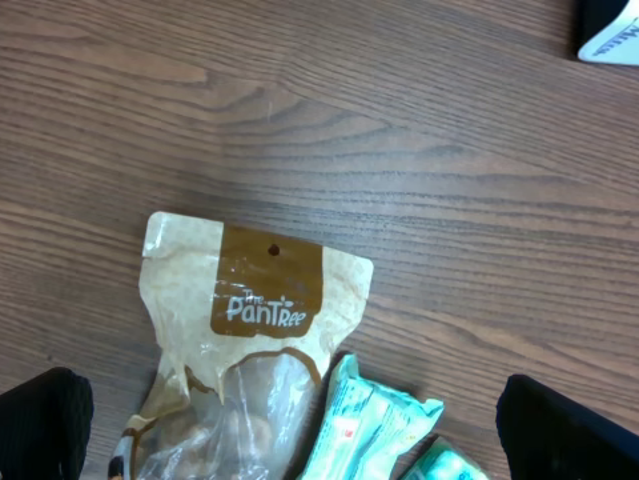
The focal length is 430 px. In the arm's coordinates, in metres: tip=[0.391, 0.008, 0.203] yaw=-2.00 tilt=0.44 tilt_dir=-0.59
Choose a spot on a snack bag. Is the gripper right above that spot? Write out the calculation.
Snack bag: at (254, 295)
Where the gripper would land: (268, 293)
Gap right in the picture ~ -0.008 m
Gap up in the picture ~ 0.000 m
Picture right, in the arm's axes = (cos(yaw), sin(yaw)) = (cos(-2.00), sin(-2.00)) = (-0.416, -0.909)
Picture up, in the arm's axes = (-sin(yaw), cos(yaw)) = (0.909, -0.416)
Move = gap right * picture right + gap up * picture up = -0.008 * (-0.416, -0.909) + 0.000 * (0.909, -0.416) = (0.003, 0.007) m
Target = tip + move = (0.391, 0.008) + (0.003, 0.007) = (0.394, 0.015) m
Distance to move = sqrt(0.003**2 + 0.007**2) = 0.008 m
Lined up (within 0.02 m)? 0.008 < 0.02, so yes
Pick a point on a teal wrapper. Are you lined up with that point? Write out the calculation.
Teal wrapper: at (378, 420)
Where the gripper would land: (268, 293)
Gap right in the picture ~ 0.071 m
Gap up in the picture ~ -0.084 m
Picture right, in the arm's axes = (cos(yaw), sin(yaw)) = (cos(-2.00), sin(-2.00)) = (-0.416, -0.909)
Picture up, in the arm's axes = (-sin(yaw), cos(yaw)) = (0.909, -0.416)
Move = gap right * picture right + gap up * picture up = 0.071 * (-0.416, -0.909) + (-0.084) * (0.909, -0.416) = (-0.106, -0.030) m
Target = tip + move = (0.391, 0.008) + (-0.106, -0.030) = (0.285, -0.022) m
Distance to move = sqrt((-0.106)**2 + (-0.030)**2) = 0.110 m
Lined up (within 0.02 m)? 0.110 >= 0.02, so no
